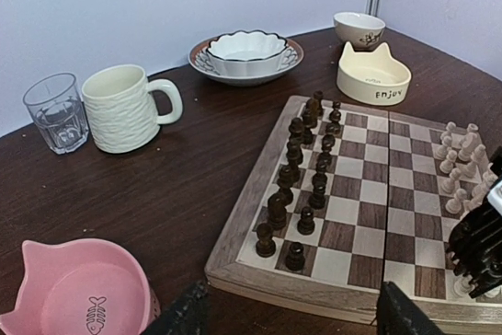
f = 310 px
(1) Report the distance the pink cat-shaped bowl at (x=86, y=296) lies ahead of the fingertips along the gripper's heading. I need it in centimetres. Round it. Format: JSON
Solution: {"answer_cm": 7}
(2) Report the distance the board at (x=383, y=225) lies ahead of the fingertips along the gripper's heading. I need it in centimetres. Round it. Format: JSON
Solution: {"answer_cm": 15}
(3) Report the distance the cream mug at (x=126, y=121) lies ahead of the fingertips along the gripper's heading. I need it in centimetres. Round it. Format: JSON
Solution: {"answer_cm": 26}
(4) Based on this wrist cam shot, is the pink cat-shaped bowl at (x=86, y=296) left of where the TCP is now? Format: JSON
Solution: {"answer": true}
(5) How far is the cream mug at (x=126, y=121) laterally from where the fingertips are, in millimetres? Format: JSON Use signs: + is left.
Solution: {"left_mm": 207}
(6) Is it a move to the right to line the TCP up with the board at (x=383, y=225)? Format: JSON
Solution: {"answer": true}
